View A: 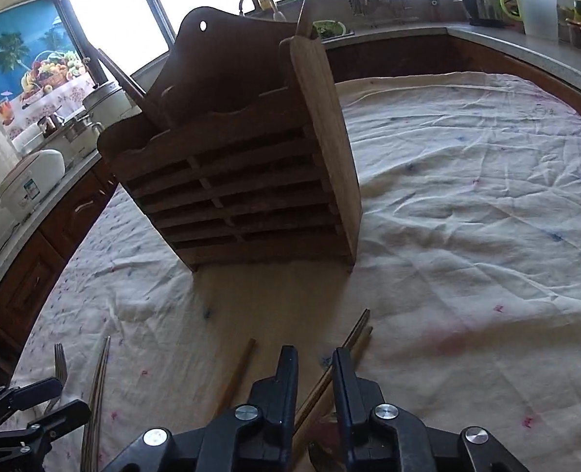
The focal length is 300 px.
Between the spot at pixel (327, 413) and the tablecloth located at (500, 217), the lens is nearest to the spot at pixel (327, 413).
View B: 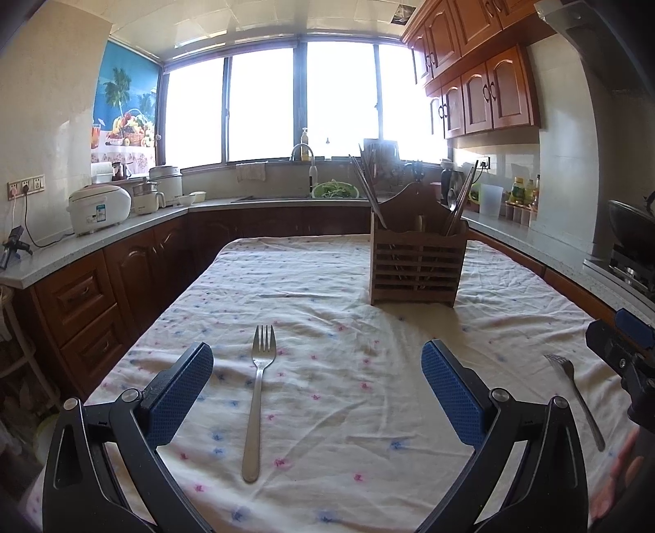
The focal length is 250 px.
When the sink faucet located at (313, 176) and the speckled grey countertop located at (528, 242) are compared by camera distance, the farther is the sink faucet.
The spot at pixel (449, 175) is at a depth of 1.304 m.
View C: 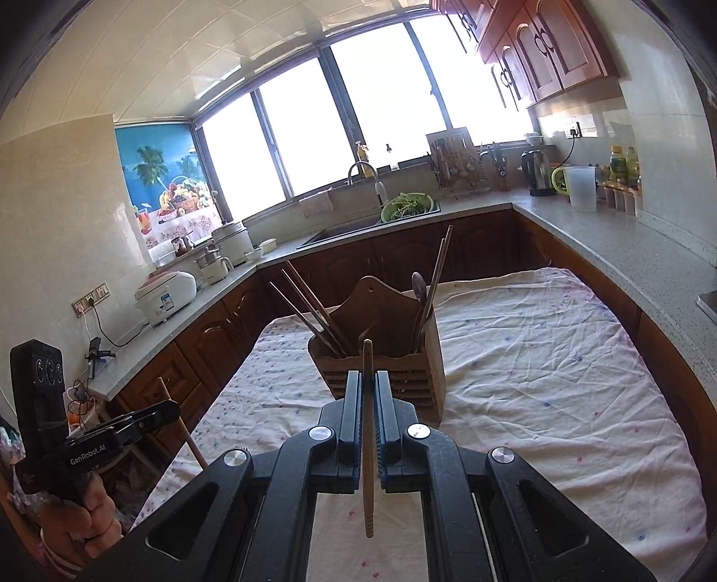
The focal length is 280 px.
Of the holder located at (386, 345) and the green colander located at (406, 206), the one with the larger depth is the green colander.
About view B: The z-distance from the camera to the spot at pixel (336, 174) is 1.796 m.
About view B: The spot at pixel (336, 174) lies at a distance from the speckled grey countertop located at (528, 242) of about 1.462 m.
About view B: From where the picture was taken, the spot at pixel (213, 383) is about 0.223 m away.
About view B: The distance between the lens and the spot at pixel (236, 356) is 0.268 m.
